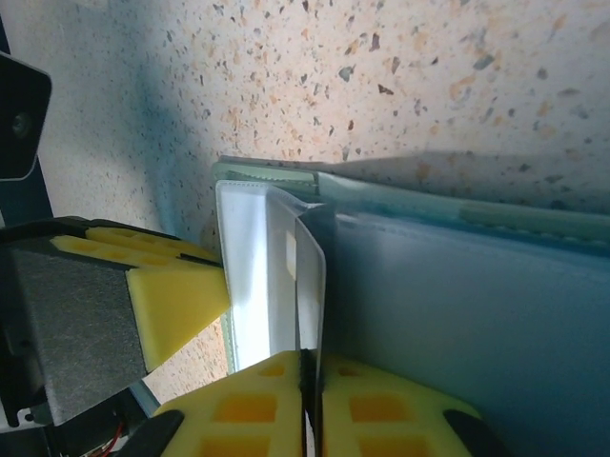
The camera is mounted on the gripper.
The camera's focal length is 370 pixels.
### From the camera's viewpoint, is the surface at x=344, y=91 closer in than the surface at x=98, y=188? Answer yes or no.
yes

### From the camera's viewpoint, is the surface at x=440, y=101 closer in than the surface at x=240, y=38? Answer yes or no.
yes

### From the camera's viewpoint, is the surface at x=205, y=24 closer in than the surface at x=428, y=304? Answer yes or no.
no

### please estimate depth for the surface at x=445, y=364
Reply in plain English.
The surface at x=445, y=364 sits about 2.7 inches away.

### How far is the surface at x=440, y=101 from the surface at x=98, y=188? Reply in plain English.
Somewhere around 11.9 inches.

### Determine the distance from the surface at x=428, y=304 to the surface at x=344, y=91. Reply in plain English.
That's roughly 2.0 inches.

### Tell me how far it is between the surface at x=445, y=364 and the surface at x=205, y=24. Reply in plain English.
That's roughly 5.0 inches.

